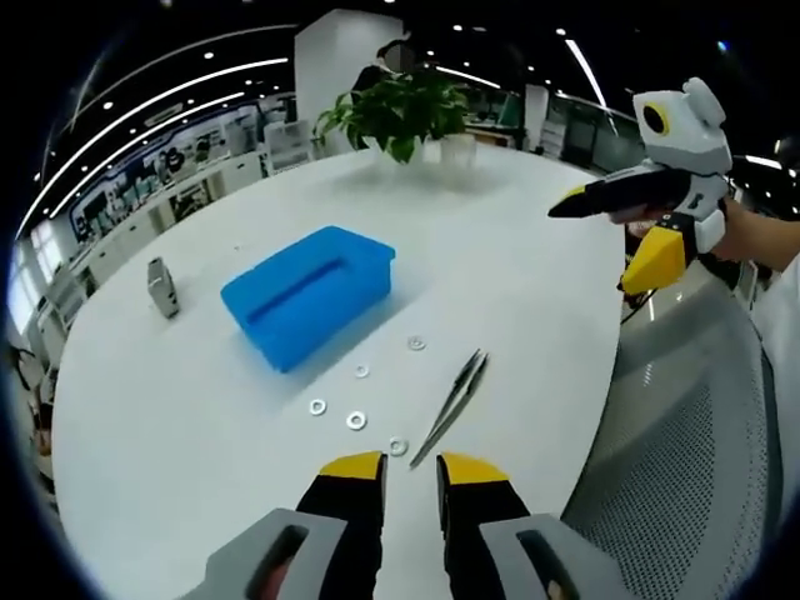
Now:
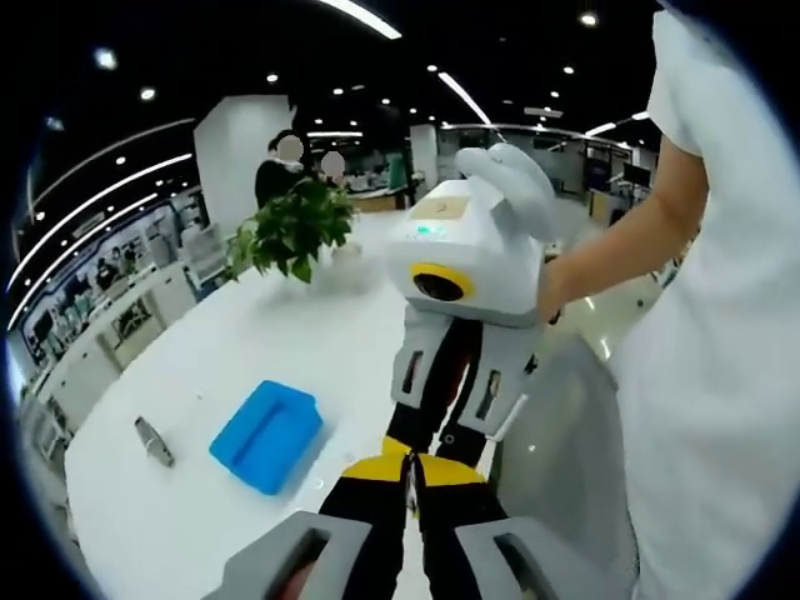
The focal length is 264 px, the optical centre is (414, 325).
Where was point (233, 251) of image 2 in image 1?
[327, 117]
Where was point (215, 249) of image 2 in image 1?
[297, 145]
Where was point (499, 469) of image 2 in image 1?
[607, 424]
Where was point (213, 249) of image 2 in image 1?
[294, 145]
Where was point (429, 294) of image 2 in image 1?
moved
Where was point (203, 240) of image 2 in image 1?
[285, 136]
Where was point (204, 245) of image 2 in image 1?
[286, 140]
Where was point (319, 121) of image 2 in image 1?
[431, 54]
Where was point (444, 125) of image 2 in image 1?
[559, 93]
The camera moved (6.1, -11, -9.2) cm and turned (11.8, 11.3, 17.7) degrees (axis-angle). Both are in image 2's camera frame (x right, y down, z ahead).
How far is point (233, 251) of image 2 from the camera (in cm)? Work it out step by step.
Match in image 1: (327, 117)
Lens distortion: too large to triangulate
Depth ≈ 60.5 cm
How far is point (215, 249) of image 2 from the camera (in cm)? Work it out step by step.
Match in image 1: (297, 145)
Lens distortion: too large to triangulate
Depth ≈ 212.2 cm
